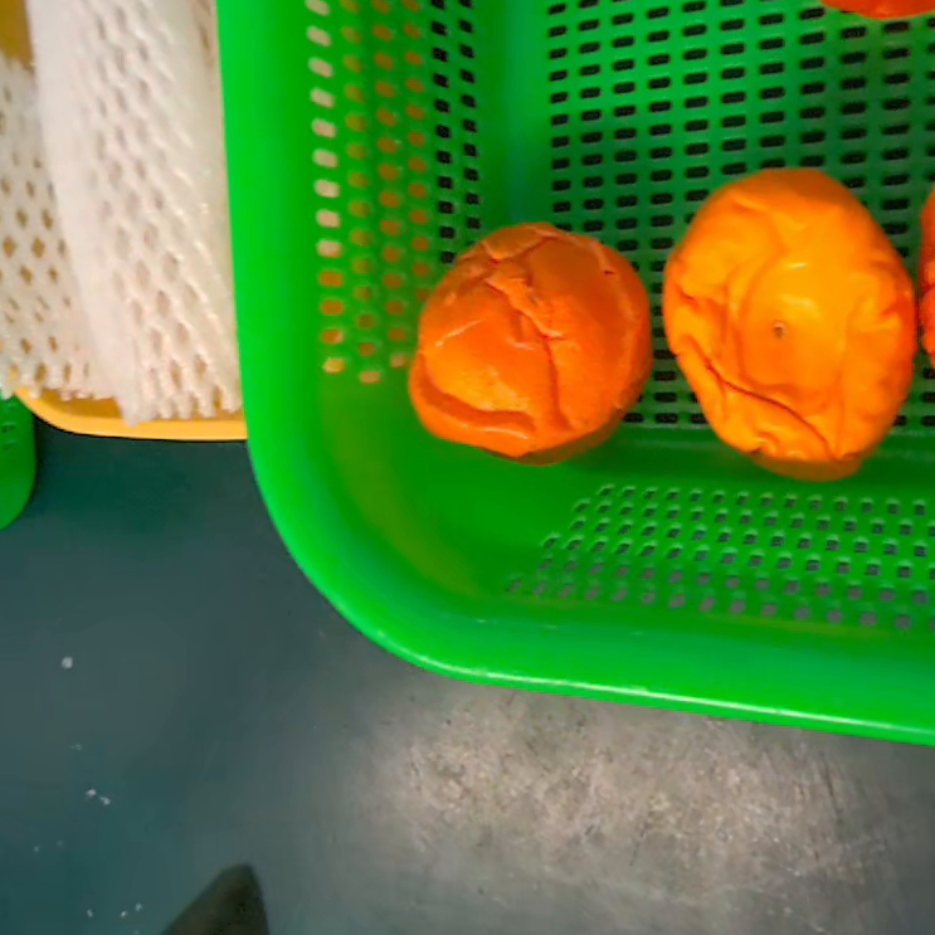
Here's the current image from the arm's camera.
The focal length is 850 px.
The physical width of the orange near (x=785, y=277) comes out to 5.7cm.
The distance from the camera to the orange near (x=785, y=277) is 20.8cm.
